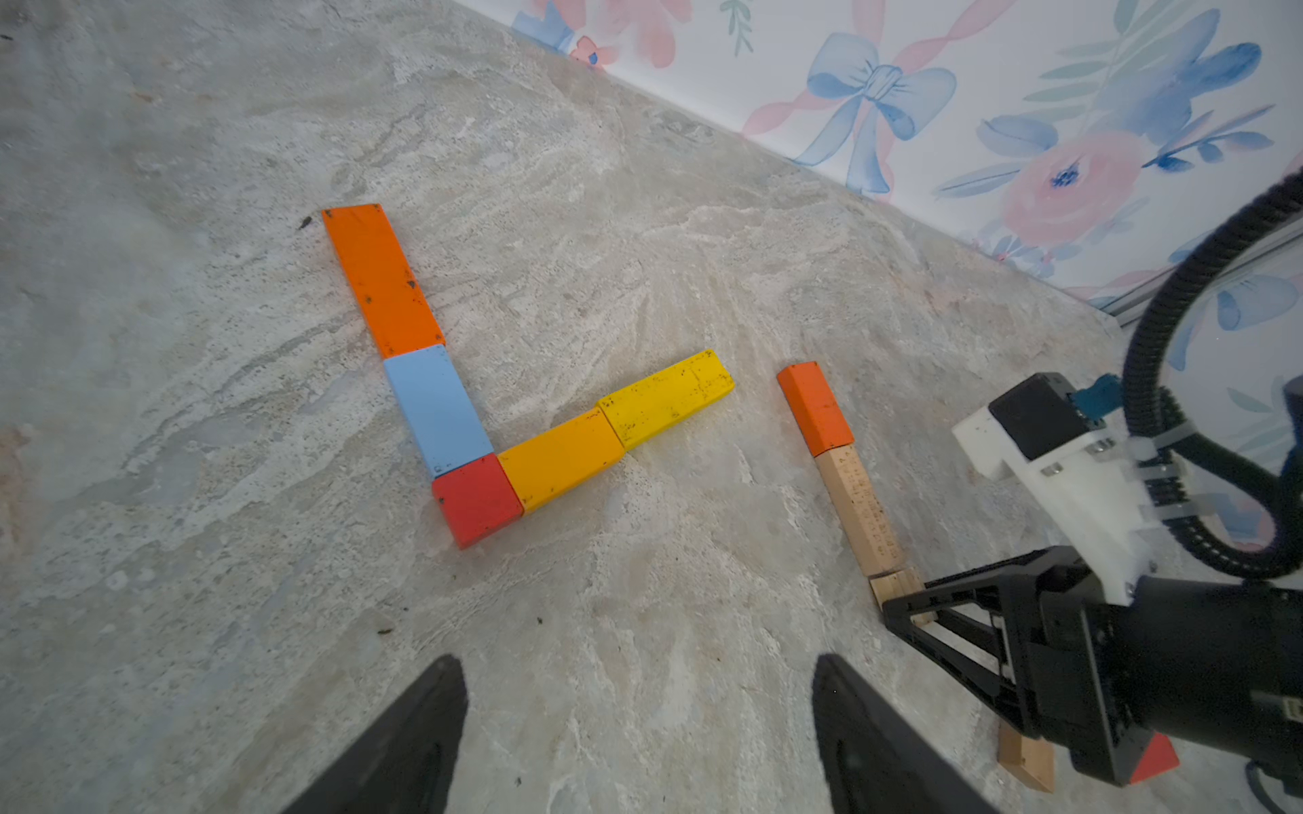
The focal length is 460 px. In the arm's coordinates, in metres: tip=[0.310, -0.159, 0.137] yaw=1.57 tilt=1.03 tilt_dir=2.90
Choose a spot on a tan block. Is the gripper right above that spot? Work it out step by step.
Tan block: at (875, 547)
Where the gripper would land: (536, 680)
Offset right in the picture: about 0.196 m
Offset up in the picture: about 0.067 m
Picture right, in the arm's axes = (cos(yaw), sin(yaw)) = (cos(1.57), sin(1.57)) = (0.001, 1.000)
Picture up, in the arm's axes = (-sin(yaw), cos(yaw)) = (-1.000, 0.001)
Move = offset right * picture right + offset up * picture up = 0.196 * (0.001, 1.000) + 0.067 * (-1.000, 0.001) = (-0.067, 0.196) m
Target = tip + move = (0.310, -0.159) + (-0.067, 0.196) = (0.243, 0.037) m
Length of the move = sqrt((-0.067)^2 + 0.196^2) = 0.207 m
Lined up (within 0.02 m)? 0.207 >= 0.02, so no
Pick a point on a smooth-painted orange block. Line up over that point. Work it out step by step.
Smooth-painted orange block: at (391, 300)
Where the gripper would land: (536, 680)
Offset right in the picture: about -0.092 m
Offset up in the picture: about 0.155 m
Picture right, in the arm's axes = (cos(yaw), sin(yaw)) = (cos(1.57), sin(1.57)) = (0.001, 1.000)
Picture up, in the arm's axes = (-sin(yaw), cos(yaw)) = (-1.000, 0.001)
Move = offset right * picture right + offset up * picture up = -0.092 * (0.001, 1.000) + 0.155 * (-1.000, 0.001) = (-0.155, -0.092) m
Target = tip + move = (0.310, -0.159) + (-0.155, -0.092) = (0.155, -0.251) m
Length of the move = sqrt((-0.155)^2 + (-0.092)^2) = 0.180 m
Lined up before moving (within 0.02 m)? 0.180 >= 0.02, so no
